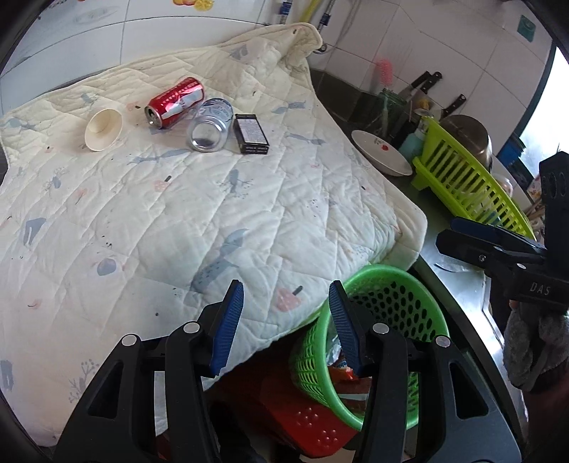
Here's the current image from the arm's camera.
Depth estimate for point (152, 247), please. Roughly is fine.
Looking through the camera, point (152, 247) is about 8 inches away.
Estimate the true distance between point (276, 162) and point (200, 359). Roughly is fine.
The estimated distance from point (200, 359) to point (276, 162) is 13 inches.
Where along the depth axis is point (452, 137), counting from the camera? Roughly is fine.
Along the camera's viewing axis, point (452, 137) is 14 inches out.
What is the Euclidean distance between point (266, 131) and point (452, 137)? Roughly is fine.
The distance from point (266, 131) to point (452, 137) is 16 inches.
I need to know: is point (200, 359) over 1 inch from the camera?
yes
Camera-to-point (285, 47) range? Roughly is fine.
The camera is separated from point (285, 47) by 14 inches.
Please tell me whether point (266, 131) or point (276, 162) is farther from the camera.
Of point (266, 131) and point (276, 162), the more remote from the camera is point (266, 131).
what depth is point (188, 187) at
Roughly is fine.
From where the picture was taken, point (188, 187) is about 10 inches away.
